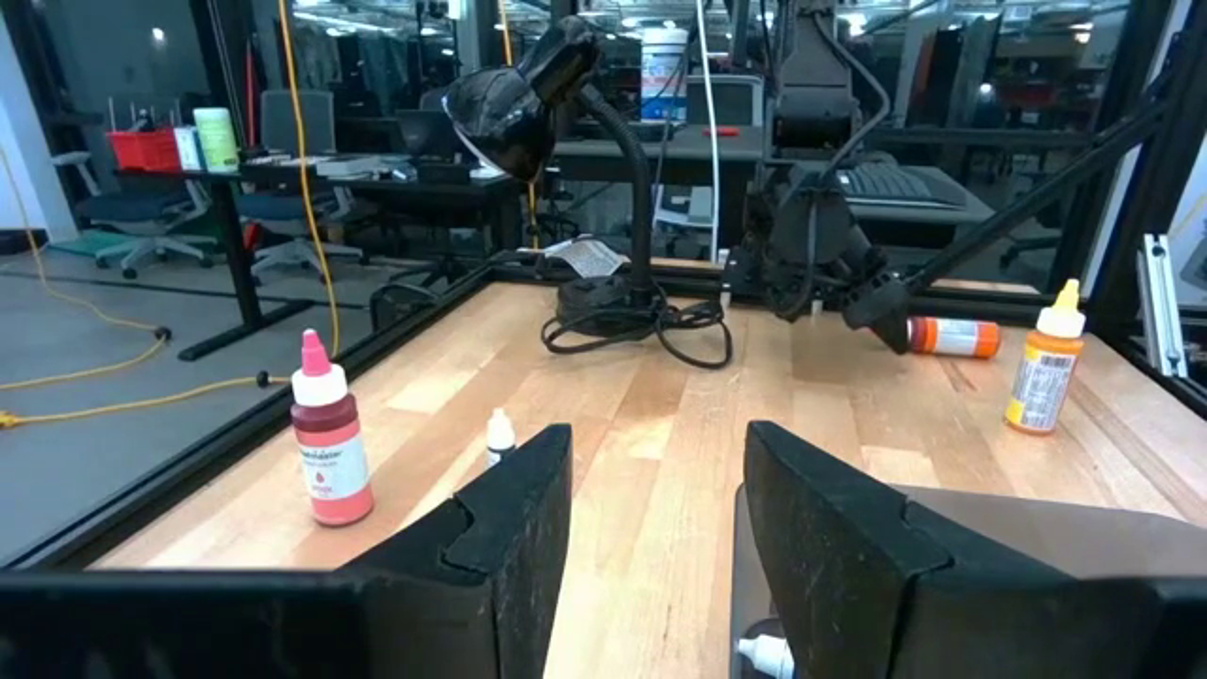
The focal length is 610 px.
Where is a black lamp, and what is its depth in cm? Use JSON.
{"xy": [538, 95], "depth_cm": 60.8}
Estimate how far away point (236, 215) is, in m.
2.721
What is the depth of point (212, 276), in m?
3.647
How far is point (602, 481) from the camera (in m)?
0.414
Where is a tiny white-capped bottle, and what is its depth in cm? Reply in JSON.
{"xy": [500, 434], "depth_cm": 40.5}
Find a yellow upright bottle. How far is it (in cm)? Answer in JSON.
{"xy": [1043, 368], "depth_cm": 45.3}
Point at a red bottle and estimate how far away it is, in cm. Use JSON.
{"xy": [330, 453], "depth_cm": 34.7}
